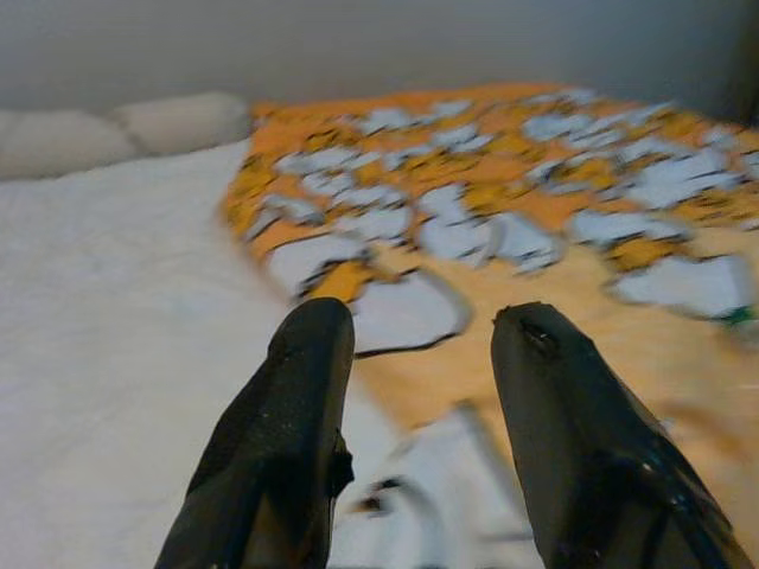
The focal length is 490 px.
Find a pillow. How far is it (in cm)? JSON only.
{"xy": [157, 133], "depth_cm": 102.9}
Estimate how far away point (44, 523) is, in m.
0.325
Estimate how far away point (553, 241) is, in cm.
55.7
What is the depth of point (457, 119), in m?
1.047
